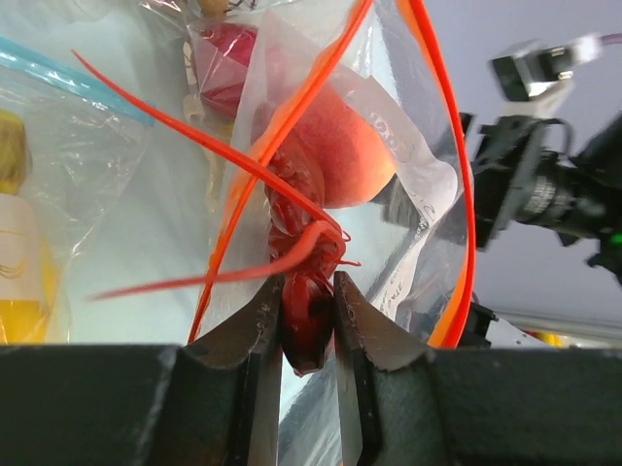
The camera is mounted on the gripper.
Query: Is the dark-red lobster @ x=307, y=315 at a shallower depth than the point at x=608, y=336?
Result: Yes.
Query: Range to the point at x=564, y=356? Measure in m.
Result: 0.033 meters.
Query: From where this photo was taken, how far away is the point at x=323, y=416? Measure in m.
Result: 0.454 meters.
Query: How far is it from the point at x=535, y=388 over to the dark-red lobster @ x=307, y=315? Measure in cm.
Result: 8.8 centimeters.
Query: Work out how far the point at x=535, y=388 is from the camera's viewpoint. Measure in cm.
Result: 3.1 centimeters.
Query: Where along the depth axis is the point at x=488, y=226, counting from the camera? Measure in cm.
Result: 28.7 centimeters.
